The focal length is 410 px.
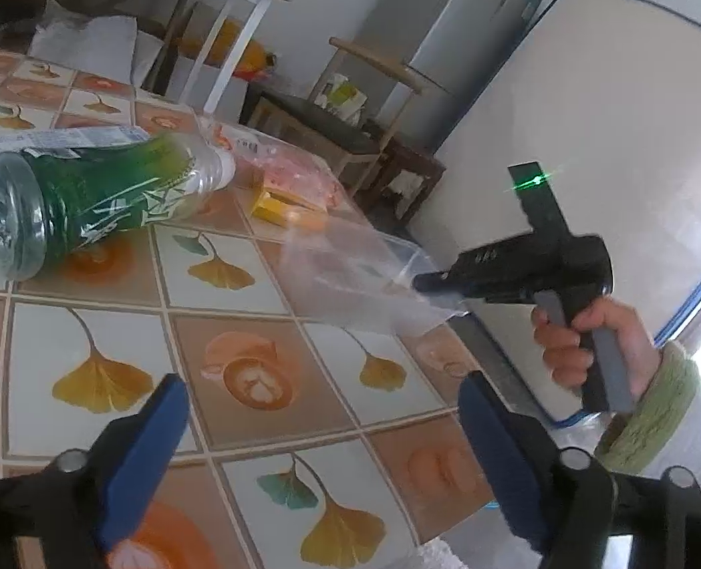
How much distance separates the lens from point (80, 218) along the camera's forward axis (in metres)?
0.18

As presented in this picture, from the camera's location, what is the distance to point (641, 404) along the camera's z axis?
0.25m

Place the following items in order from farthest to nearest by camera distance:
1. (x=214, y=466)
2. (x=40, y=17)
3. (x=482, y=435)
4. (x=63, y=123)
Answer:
(x=40, y=17) > (x=63, y=123) > (x=214, y=466) > (x=482, y=435)

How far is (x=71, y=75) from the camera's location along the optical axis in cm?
43.6

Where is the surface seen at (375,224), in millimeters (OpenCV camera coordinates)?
(124, -293, 1992)

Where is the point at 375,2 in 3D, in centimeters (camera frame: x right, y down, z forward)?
(18.2, -171.6, 209.3)

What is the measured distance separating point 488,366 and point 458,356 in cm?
124.8

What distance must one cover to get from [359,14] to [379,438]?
8.370 feet

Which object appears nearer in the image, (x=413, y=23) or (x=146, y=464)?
(x=146, y=464)

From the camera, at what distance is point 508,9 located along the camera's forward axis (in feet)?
5.83

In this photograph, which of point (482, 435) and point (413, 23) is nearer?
point (482, 435)

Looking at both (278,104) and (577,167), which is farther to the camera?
(577,167)

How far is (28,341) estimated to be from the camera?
0.16 meters

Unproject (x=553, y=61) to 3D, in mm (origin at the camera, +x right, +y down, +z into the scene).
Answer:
(1042, -1103, 1675)

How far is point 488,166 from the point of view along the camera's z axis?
1876 mm

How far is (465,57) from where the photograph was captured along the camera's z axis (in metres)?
1.92

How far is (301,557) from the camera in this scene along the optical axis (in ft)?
0.52

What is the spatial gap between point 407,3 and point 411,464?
233.3cm

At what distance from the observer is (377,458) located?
0.23m

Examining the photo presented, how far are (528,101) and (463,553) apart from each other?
6.251 feet

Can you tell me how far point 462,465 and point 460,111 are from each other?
2209mm

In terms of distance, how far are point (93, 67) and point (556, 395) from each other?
213.5 centimetres

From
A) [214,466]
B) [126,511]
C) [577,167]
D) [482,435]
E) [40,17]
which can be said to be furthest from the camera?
[577,167]
